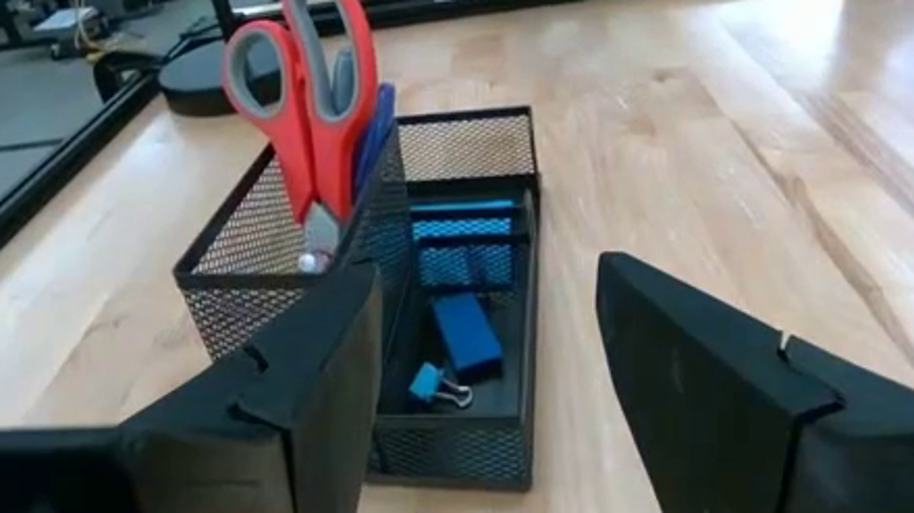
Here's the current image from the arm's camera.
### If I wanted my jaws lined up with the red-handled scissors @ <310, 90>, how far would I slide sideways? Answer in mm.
57 mm left

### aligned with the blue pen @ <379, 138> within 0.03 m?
nope

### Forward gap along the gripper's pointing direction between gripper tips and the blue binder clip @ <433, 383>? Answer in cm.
about 13.7 cm

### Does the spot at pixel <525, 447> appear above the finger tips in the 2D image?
nope

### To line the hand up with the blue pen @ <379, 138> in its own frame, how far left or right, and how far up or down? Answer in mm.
29 mm left, 32 mm down

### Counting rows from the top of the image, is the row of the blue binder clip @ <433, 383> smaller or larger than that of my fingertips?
larger

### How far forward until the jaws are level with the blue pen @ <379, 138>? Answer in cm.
about 16.9 cm

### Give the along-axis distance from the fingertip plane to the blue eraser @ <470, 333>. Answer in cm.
about 16.2 cm

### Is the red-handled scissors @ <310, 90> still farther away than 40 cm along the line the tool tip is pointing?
nope

